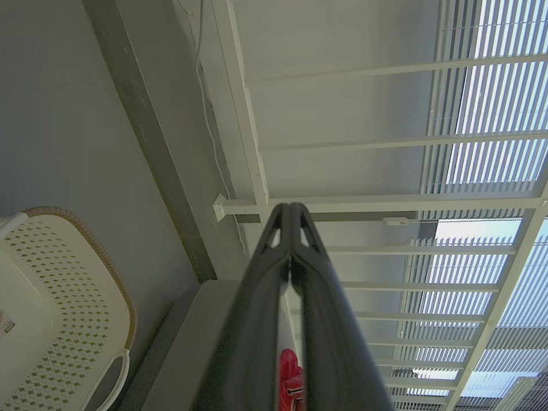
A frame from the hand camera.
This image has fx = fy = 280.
The depth of the surface at <148, 80> is 62.1 cm.
The camera is separated from the surface at <402, 19> by 77.3 cm.
The estimated depth of the surface at <147, 384> from the camera is 58.0 cm.
